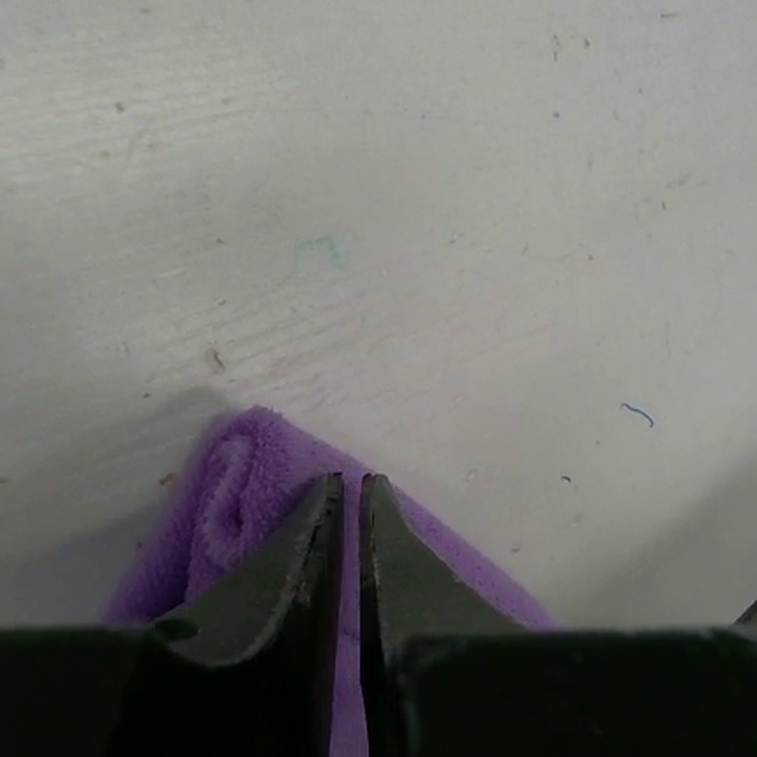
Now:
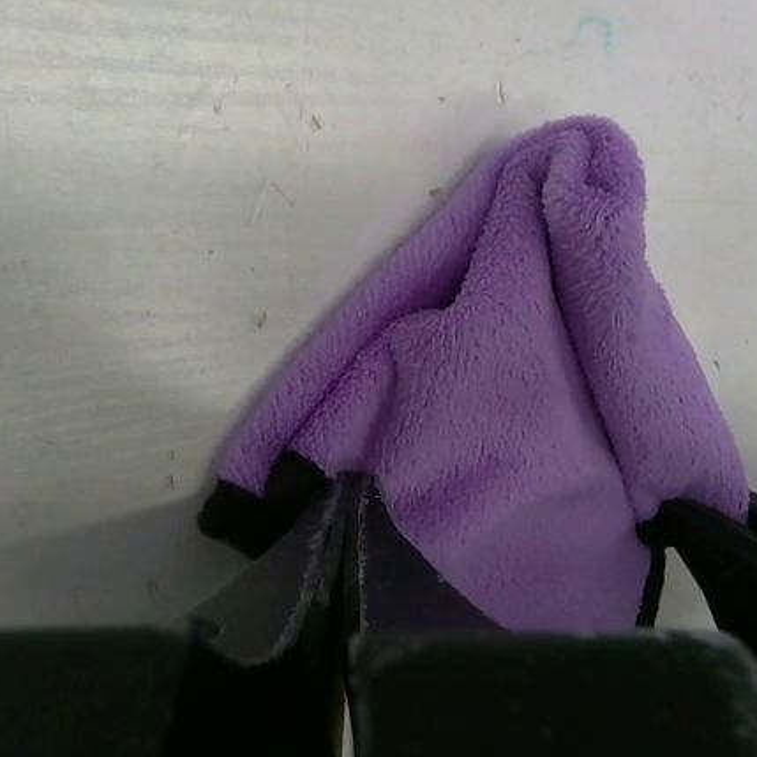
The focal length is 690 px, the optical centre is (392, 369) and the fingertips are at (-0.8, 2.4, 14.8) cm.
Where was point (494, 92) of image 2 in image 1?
[209, 362]
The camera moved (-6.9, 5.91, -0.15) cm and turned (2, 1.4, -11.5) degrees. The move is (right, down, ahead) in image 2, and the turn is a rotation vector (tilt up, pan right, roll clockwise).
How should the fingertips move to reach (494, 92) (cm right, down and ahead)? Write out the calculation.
Match in image 1: (209, 362)
Lens distortion: small
Corrected for the turn = (209, 362) rotated by (-2, -1.4, 11.5) degrees = (194, 348)
Shift in x = 194 - 494 = -300 px
Pixels from centre = 194 - 392 = -198 px
Depth = (focal length * move right - pixels from centre * move ahead) / shift = (690 * (-6.9) - (-198) * (-0.15)) / (-300) = (-4761 - 29.7) / (-300) = -4790.7 / (-300) = 16.0 cm
Right of the camera = (x - centre x) * depth / focal length = (494 - 392) * 16.0 / 690 = 2.4 cm
Down from the camera = (y - centre y) * depth / focal length = (92 - 369) * 16.0 / 690 = -6.4 cm
From the fingertips = (right, down, depth) - fingertips = (2.4, -6.4, 16.0) - (-0.8, 2.4, 14.8) = (3.2, -8.8, 1.2) cm
Between the fingers? no
